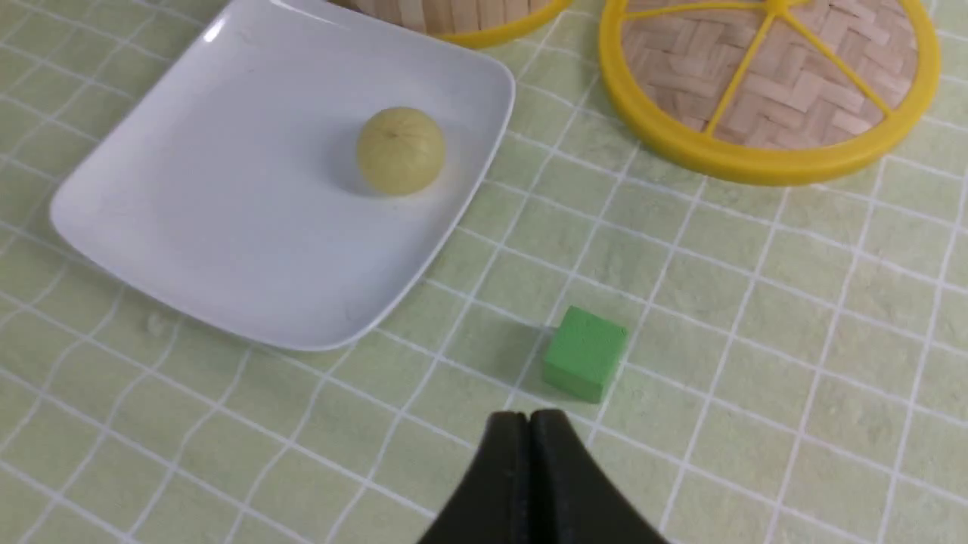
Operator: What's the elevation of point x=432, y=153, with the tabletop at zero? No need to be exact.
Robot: About 28 millimetres
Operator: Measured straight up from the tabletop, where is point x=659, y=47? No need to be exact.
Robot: About 22 millimetres
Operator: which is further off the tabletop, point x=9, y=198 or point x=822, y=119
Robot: Point x=822, y=119
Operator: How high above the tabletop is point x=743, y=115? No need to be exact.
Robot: About 21 millimetres
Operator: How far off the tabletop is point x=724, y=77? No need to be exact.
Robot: About 26 millimetres
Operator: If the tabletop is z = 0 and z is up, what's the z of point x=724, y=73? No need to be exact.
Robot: About 27 millimetres
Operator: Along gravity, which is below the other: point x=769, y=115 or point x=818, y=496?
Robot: Point x=818, y=496
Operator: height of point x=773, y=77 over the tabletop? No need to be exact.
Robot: About 29 millimetres
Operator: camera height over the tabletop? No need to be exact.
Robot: About 355 millimetres
